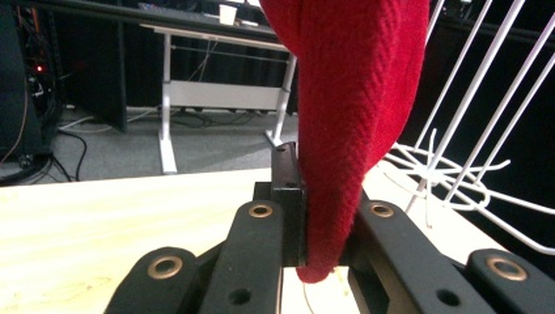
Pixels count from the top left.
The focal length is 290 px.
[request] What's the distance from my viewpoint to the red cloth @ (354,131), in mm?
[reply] 66 mm
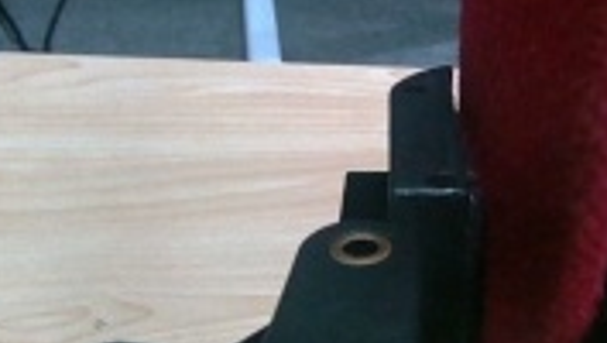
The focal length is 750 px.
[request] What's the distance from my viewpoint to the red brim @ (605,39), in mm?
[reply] 62 mm
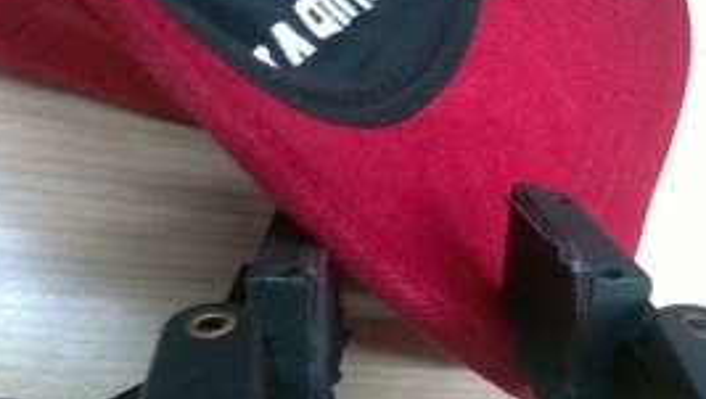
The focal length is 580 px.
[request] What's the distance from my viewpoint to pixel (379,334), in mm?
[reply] 130 mm
